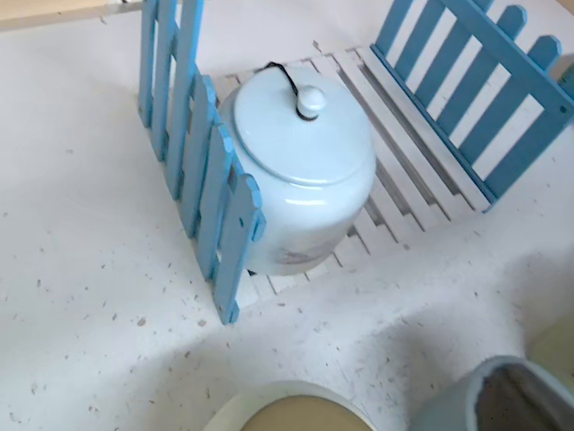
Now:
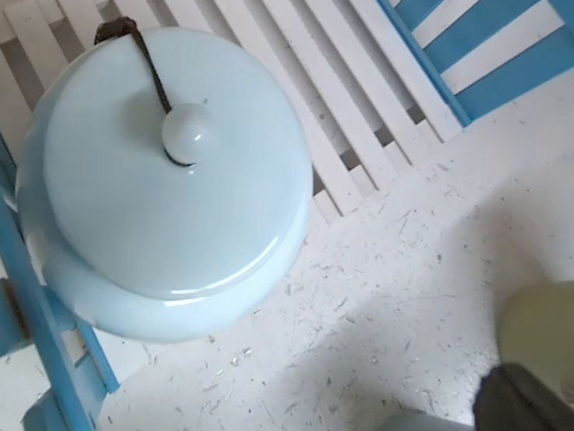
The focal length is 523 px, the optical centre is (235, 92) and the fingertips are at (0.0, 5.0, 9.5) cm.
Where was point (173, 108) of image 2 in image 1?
[301, 89]
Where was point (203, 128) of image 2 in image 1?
[319, 96]
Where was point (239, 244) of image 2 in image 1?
[334, 164]
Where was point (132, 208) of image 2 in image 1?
[279, 133]
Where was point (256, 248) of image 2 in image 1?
[344, 168]
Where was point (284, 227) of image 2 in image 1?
[360, 163]
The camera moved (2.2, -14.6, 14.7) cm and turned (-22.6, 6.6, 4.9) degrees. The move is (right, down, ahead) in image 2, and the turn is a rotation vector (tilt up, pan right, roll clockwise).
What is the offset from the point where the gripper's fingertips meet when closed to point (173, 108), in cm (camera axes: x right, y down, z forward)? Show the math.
Match in image 1: (301, 89)
Lens distortion: small
Without the rotation = (301, 89) rotated by (22.6, -6.6, -4.9) degrees = (233, -132)
Parallax in y = -132 − 108 = -240 px
Pixels from centre = -132 − 92 = -224 px
Depth = (focal length × move down − pixels from centre × move ahead) ÷ parallax = (523 × (-14.6) − (-224) × 14.7) ÷ (-240) = (-7635.8 − (-3292.8)) ÷ (-240) = -4343 ÷ (-240) = 18.1 cm
Right of the camera = (x − centre x) × depth ÷ focal length = (173 − 235) × 18.1 ÷ 523 = -2.1 cm
Down from the camera = (y − centre y) × depth ÷ focal length = (108 − 92) × 18.1 ÷ 523 = 0.6 cm
Offset = (right, down, depth) − fingertips = (-2.1, 0.6, 18.1) − (0.0, 5.0, 9.5) = (-2.1, -4.4, 8.6) cm
Between the fingers? no
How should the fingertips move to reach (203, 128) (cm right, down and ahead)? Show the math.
Match in image 1: (319, 96)
Lens distortion: small
Without the rotation = (319, 96) rotated by (22.6, -6.6, -4.9) degrees = (252, -125)
Parallax in y = -125 − 128 = -253 px
Pixels from centre = -125 − 92 = -217 px
Depth = (focal length × move down − pixels from centre × move ahead) ÷ parallax = (523 × (-14.6) − (-217) × 14.7) ÷ (-253) = (-7635.8 − (-3189.9)) ÷ (-253) = -4445.9 ÷ (-253) = 17.6 cm
Right of the camera = (x − centre x) × depth ÷ focal length = (203 − 235) × 17.6 ÷ 523 = -1.1 cm
Down from the camera = (y − centre y) × depth ÷ focal length = (128 − 92) × 17.6 ÷ 523 = 1.2 cm
Offset = (right, down, depth) − fingertips = (-1.1, 1.2, 17.6) − (0.0, 5.0, 9.5) = (-1.1, -3.8, 8.1) cm
Between the fingers? no
